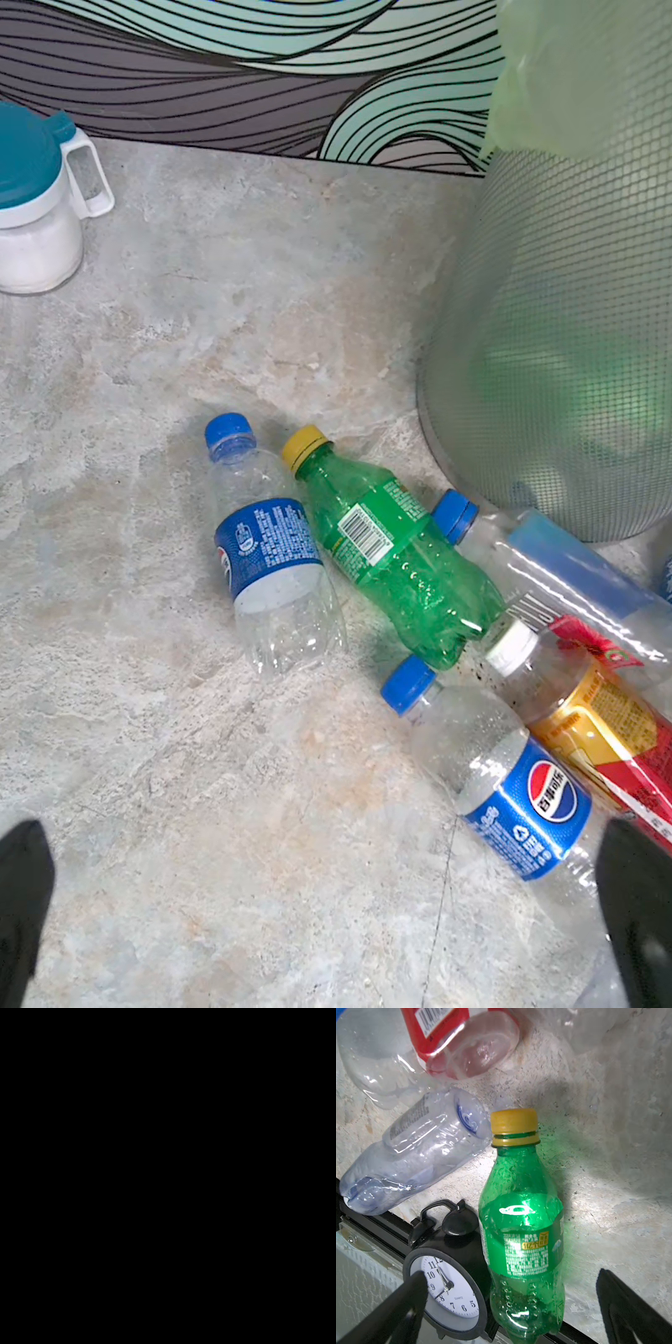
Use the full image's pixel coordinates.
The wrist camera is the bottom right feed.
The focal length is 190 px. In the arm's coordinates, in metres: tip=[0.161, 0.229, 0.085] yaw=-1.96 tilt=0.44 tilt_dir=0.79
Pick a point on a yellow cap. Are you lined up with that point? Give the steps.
Yellow cap: at (514, 1121)
Going straight down, the gripper lands at: (522, 1253)
Offset right in the image: about -0.013 m
Offset up in the image: about 0.070 m
Image right, in the arm's axes = (cos(yaw), sin(yaw)) = (cos(-1.96), sin(-1.96)) = (-0.379, -0.925)
Image up, in the arm's axes = (-sin(yaw), cos(yaw)) = (0.925, -0.379)
Move = offset right * image right + offset up * image up = -0.013 * (-0.379, -0.925) + 0.070 * (0.925, -0.379) = (0.070, -0.015) m
Goal = tip + move = (0.161, 0.229) + (0.070, -0.015) = (0.231, 0.214) m
Distance to move = sqrt(0.070^2 + (-0.015)^2) = 0.072 m
Lined up (within 0.02 m)? 0.072 >= 0.02, so no
